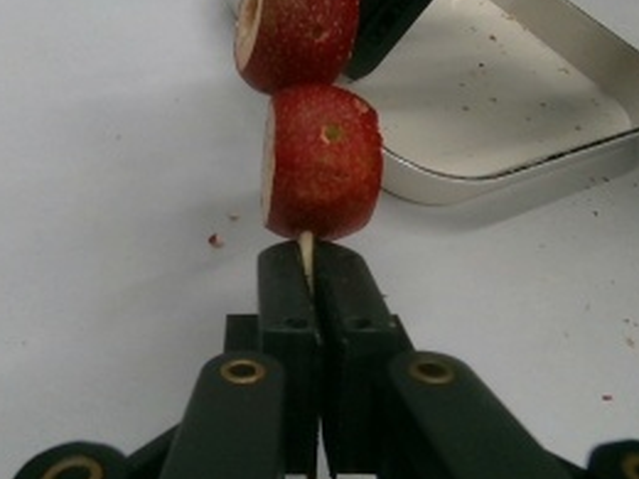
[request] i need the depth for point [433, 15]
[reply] 25.4 centimetres.
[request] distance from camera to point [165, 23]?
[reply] 20.4 centimetres.
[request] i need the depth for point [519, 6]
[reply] 27.0 centimetres.
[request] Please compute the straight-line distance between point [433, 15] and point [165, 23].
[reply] 12.3 centimetres.
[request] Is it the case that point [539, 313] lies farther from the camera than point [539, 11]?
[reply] No.
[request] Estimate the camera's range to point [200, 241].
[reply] 14.4 centimetres.
